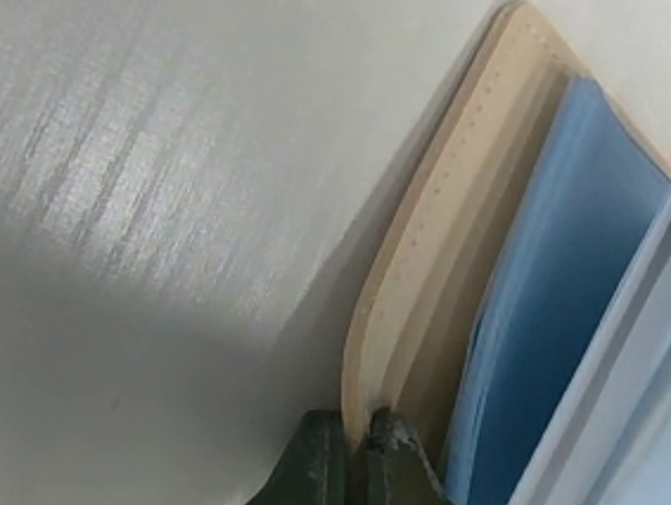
Point (292, 273) is at a depth of fourteen centimetres.
The distance from point (565, 250) to point (482, 86) is three centimetres.
Measured from the camera, the farther of point (565, 250) and point (209, 468) is point (565, 250).
The camera is separated from point (96, 235) by twelve centimetres.
The camera is separated from point (482, 86) by fifteen centimetres.
The distance between the lens and point (646, 136) is seventeen centimetres.
From where the picture was taken, point (629, 311) is about sixteen centimetres away.
